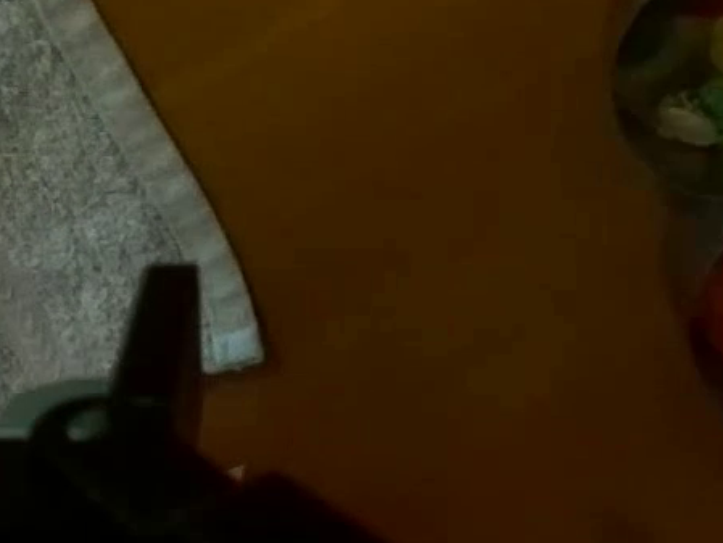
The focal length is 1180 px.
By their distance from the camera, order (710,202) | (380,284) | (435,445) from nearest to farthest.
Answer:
(710,202) → (380,284) → (435,445)

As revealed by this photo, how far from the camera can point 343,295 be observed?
13.01 inches

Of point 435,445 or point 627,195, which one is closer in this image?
point 627,195

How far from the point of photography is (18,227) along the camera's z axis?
318 mm

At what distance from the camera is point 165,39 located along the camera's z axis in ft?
0.963

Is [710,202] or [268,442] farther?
[268,442]

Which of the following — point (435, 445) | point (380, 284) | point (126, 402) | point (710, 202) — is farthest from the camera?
point (435, 445)

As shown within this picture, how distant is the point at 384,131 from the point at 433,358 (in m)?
0.072

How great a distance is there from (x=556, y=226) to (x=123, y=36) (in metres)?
0.125

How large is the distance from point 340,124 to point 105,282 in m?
0.080

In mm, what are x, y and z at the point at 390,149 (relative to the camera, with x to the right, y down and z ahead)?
(7, -32, 308)

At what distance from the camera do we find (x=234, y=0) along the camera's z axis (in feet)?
0.946

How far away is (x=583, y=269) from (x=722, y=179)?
0.048 meters

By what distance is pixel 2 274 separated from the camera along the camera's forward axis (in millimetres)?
327

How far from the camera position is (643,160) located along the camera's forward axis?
0.297 m

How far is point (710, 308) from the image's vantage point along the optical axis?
308 mm

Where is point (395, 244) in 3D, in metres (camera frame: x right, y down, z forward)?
(0.009, -0.008, 0.322)

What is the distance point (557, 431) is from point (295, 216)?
0.334ft

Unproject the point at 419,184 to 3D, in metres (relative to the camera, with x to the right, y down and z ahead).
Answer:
(0.015, -0.023, 0.313)

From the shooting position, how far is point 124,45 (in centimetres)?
29.4

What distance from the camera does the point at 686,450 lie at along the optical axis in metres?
0.354

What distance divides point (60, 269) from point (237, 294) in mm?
49

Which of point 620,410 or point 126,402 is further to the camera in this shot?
point 620,410
